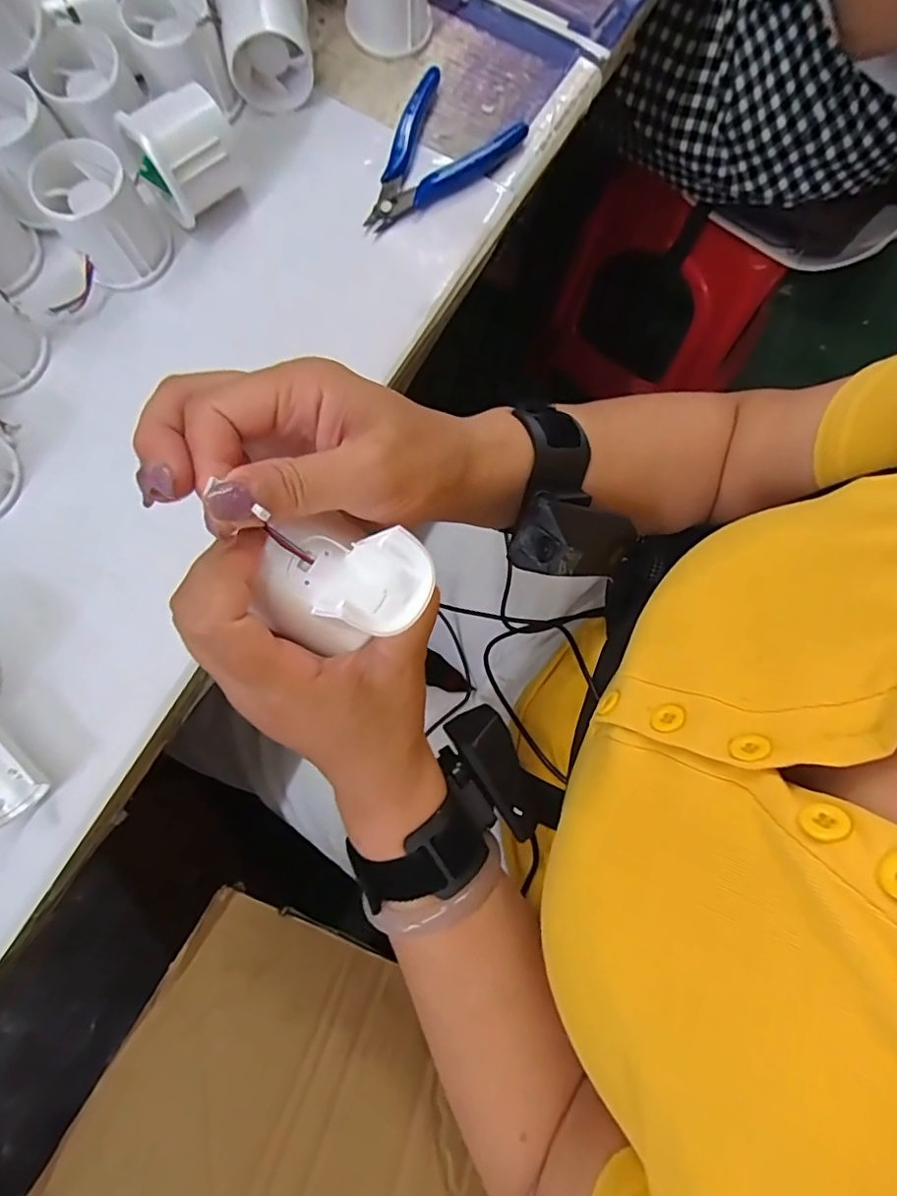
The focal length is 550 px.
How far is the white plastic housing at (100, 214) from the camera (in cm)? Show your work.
Edges: (49, 146), (151, 283)
Physical size ≈ 10.1 cm
Size in pixels = √((151 − 49)² + (283 − 146)²) = 171 px
Distance from the camera = focal length × physical size ÷ size in pixels = 550 × 10.1 ÷ 171 = 32.5 cm
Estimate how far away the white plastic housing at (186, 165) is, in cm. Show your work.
Edges: (140, 107), (195, 226)
Physical size ≈ 7.9 cm
Size in pixels = √((195 − 140)² + (226 − 107)²) = 131 px
Distance from the camera = focal length × physical size ÷ size in pixels = 550 × 7.9 ÷ 131 = 33.2 cm
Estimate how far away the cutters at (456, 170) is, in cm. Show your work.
Edges: (365, 227), (527, 123)
Physical size ≈ 12.5 cm
Size in pixels = √((527 − 365)² + (227 − 123)²) = 193 px
Distance from the camera = focal length × physical size ÷ size in pixels = 550 × 12.5 ÷ 193 = 35.6 cm
